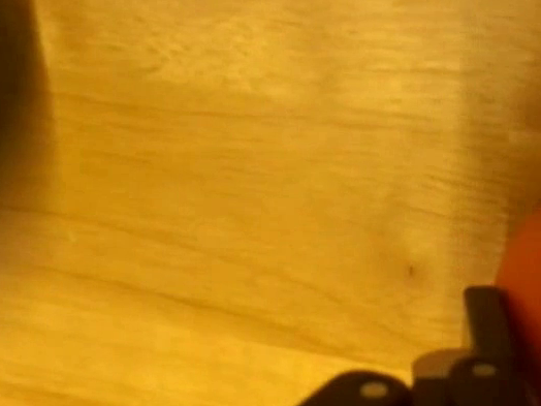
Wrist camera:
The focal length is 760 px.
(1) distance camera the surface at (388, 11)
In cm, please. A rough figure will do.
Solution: About 18 cm from the camera.
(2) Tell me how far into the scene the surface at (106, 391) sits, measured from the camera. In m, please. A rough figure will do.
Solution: Looks like 0.27 m.
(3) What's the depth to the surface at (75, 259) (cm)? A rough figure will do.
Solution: Roughly 25 cm.
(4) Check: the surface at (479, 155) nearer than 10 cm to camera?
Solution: No
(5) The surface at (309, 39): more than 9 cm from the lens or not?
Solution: Yes
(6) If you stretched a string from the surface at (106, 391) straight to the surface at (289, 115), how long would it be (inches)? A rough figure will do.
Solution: I get 5 in.
